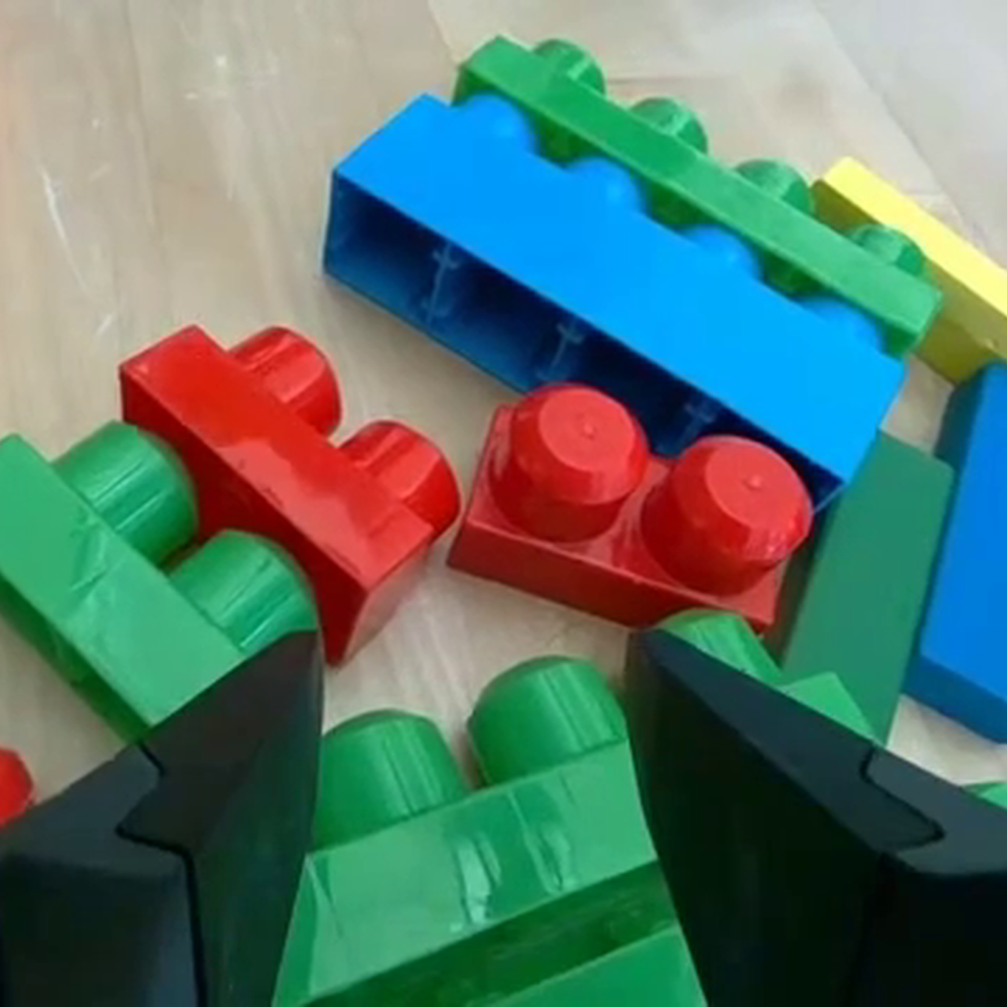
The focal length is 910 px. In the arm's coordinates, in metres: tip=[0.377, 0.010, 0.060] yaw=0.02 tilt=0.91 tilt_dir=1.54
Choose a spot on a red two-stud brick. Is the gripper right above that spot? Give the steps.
Red two-stud brick: at (348, 502)
Spot straight below the gripper: (440, 764)
Error right in the image ~ -0.016 m
Error up in the image ~ 0.042 m
Image right, in the arm's axes = (cos(yaw), sin(yaw)) = (cos(0.02), sin(0.02)) = (1.000, 0.020)
Image up, in the arm's axes = (-sin(yaw), cos(yaw)) = (-0.020, 1.000)
Move = error right * image right + error up * image up = -0.016 * (1.000, 0.020) + 0.042 * (-0.020, 1.000) = (-0.017, 0.042) m
Goal = tip + move = (0.377, 0.010) + (-0.017, 0.042) = (0.360, 0.052) m
Distance to move = sqrt((-0.017)**2 + 0.042**2) = 0.045 m
Lined up (within 0.02 m)? 0.045 >= 0.02, so no
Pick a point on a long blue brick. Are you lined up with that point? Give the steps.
Long blue brick: at (504, 247)
Spot straight below the gripper: (440, 764)
Error right in the image ~ 0.015 m
Error up in the image ~ 0.108 m
Image right, in the arm's axes = (cos(yaw), sin(yaw)) = (cos(0.02), sin(0.02)) = (1.000, 0.020)
Image up, in the arm's axes = (-sin(yaw), cos(yaw)) = (-0.020, 1.000)
Move = error right * image right + error up * image up = 0.015 * (1.000, 0.020) + 0.108 * (-0.020, 1.000) = (0.013, 0.108) m
Goal = tip + move = (0.377, 0.010) + (0.013, 0.108) = (0.390, 0.118) m
Distance to move = sqrt(0.013**2 + 0.108**2) = 0.109 m
Lined up (within 0.02 m)? 0.109 >= 0.02, so no
